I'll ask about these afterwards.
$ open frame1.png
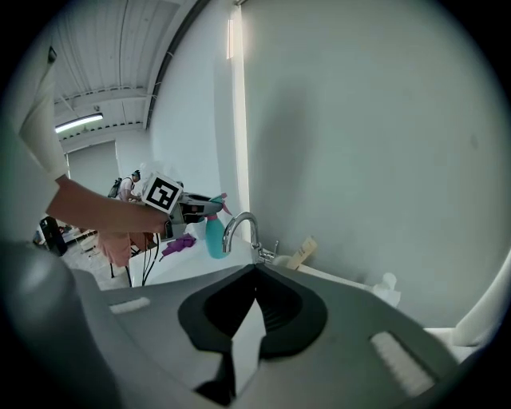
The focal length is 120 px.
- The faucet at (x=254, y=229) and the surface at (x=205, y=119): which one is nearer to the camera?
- The faucet at (x=254, y=229).
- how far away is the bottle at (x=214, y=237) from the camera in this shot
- 34 cm.
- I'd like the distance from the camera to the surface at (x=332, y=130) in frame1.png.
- 33 cm.
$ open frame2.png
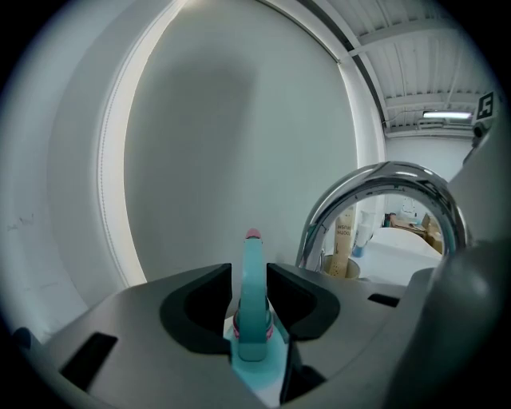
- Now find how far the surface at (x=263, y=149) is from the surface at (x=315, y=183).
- 28 cm.
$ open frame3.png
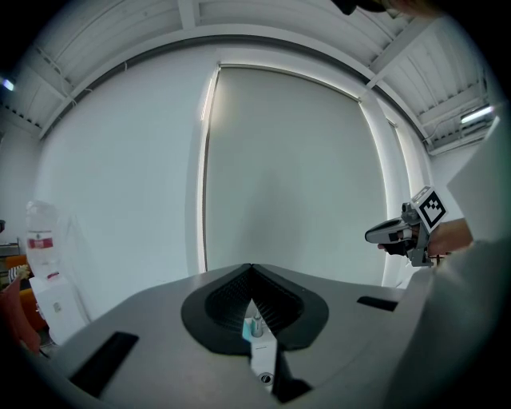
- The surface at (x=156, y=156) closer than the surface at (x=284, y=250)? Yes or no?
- Yes.
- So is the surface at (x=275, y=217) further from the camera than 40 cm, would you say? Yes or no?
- Yes.
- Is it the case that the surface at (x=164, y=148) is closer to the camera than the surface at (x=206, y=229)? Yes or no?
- Yes.
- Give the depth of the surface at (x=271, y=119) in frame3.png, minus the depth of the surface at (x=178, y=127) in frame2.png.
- 47 cm.
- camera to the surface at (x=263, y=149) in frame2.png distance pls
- 33 cm.
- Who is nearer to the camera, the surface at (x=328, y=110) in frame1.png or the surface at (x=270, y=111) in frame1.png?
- The surface at (x=328, y=110) in frame1.png.
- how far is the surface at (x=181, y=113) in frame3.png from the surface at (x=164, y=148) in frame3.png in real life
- 21 cm.
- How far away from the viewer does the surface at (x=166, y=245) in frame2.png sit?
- 22 cm.
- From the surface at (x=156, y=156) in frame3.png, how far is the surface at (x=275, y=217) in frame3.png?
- 64 cm.
